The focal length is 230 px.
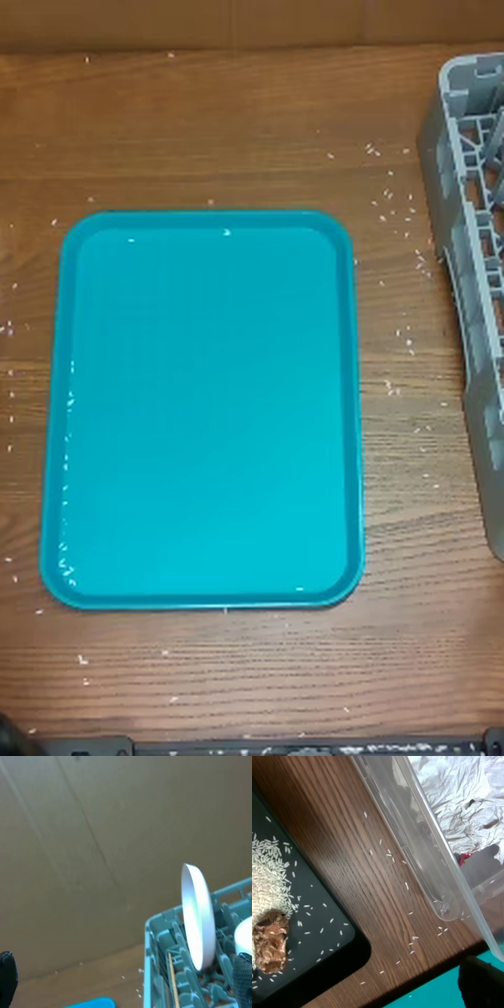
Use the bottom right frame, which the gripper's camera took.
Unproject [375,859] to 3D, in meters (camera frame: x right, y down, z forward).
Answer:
(-0.003, -0.026, 0.266)

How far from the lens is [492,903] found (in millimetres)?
333

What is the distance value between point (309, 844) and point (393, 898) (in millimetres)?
120

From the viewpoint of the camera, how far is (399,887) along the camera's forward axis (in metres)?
0.286

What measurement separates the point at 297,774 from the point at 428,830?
142 mm

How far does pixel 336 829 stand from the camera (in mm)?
244

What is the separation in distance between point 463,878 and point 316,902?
15.6 centimetres

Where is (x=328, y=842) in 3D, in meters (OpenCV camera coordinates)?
(-0.054, -0.043, 0.245)

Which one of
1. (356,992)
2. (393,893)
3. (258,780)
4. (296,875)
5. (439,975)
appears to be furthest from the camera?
(439,975)

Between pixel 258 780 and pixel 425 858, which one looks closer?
pixel 258 780

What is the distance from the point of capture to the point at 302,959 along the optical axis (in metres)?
0.274

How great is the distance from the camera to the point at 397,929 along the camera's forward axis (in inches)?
11.94

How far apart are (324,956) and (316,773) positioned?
8.23 inches

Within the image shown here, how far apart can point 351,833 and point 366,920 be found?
0.352ft

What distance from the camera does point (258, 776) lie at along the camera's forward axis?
0.680 ft

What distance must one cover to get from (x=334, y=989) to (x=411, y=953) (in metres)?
0.116

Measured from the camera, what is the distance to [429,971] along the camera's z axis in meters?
0.340

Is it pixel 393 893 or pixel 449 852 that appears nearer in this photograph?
pixel 449 852

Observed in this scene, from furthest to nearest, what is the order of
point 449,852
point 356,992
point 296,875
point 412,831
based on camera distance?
point 356,992 → point 412,831 → point 296,875 → point 449,852

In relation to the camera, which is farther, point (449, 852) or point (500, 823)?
point (500, 823)

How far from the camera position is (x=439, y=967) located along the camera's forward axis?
34.3 centimetres

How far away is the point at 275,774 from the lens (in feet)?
0.692

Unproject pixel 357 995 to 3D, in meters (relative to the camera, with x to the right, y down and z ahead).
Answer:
(-0.029, 0.158, 0.317)
